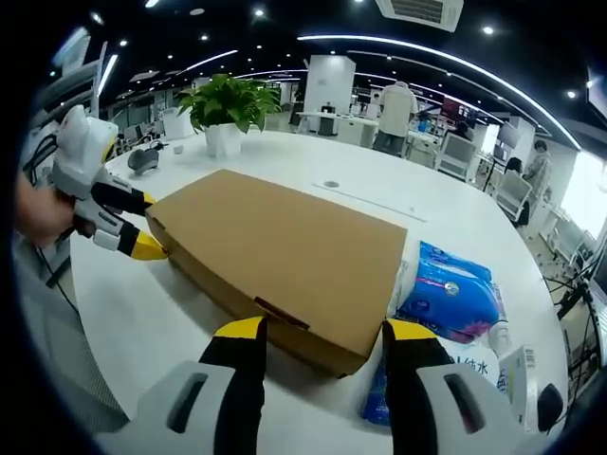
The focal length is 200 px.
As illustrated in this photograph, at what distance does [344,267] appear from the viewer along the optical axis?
5.65 inches

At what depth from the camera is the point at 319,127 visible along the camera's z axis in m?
4.54

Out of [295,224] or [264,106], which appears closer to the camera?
[295,224]

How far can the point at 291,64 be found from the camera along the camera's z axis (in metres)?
4.53

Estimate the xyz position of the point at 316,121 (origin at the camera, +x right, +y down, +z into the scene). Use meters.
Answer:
(-0.081, -2.818, 4.564)

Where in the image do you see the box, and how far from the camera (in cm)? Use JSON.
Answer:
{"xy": [284, 246], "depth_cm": 15.6}

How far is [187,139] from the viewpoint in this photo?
0.94 m

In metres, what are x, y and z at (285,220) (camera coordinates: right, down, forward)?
(-0.032, -0.011, 0.185)

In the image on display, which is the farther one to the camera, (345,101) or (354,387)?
(345,101)

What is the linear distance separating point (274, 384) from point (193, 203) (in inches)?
8.32

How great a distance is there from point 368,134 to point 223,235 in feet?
10.89

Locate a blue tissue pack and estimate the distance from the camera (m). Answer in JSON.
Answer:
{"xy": [450, 294], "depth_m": 0.179}

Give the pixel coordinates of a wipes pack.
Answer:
(474, 365)

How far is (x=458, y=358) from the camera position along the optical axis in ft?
0.38

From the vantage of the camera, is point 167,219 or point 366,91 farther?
point 366,91

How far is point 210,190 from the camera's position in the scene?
0.22m

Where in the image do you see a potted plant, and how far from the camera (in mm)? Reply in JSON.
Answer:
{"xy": [229, 104], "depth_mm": 508}

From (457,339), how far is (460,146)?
2.50 m

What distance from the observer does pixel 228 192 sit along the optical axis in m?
0.22

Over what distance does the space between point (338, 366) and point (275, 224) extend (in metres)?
0.13

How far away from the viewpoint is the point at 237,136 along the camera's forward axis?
2.059 ft
